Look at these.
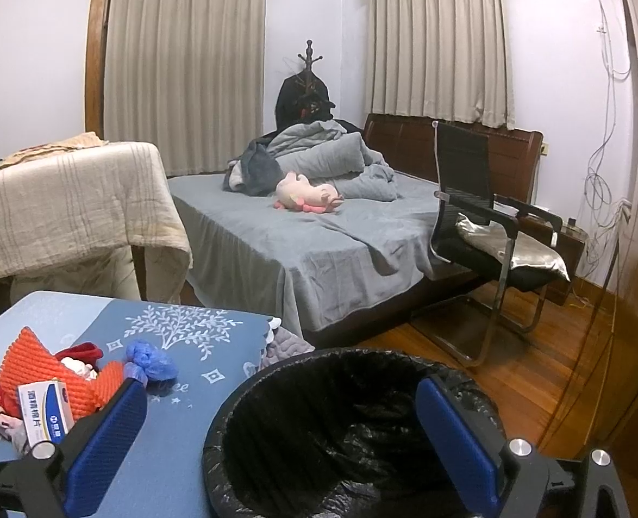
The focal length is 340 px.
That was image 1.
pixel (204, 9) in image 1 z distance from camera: 7.3 ft
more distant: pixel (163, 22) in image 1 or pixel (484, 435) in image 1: pixel (163, 22) in image 1
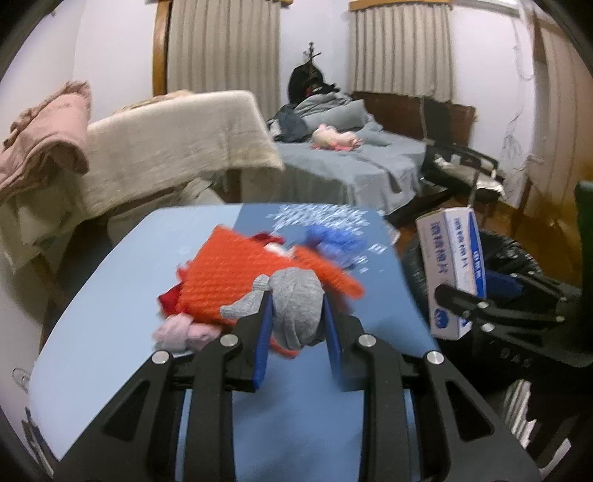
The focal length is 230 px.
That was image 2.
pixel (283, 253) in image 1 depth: 3.4 ft
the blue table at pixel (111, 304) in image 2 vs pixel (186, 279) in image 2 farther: the blue table at pixel (111, 304) in image 2
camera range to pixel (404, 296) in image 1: 4.7 ft
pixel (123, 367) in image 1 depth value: 1.2 ft
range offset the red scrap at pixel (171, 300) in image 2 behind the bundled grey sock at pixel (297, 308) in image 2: 0.4 ft
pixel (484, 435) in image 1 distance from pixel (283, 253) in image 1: 3.2 ft
